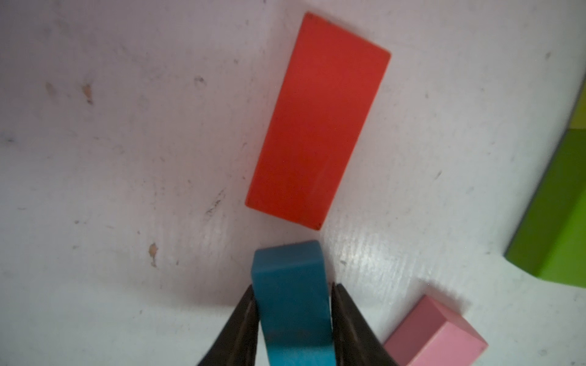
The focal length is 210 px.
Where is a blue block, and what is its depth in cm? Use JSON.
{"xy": [290, 285], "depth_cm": 8.3}
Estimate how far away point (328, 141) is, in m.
0.069
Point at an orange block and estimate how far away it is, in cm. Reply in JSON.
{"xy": [336, 67], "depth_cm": 6.4}
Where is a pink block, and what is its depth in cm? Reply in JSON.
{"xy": [434, 337], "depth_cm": 9.2}
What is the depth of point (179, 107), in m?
0.076
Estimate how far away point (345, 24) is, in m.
0.074
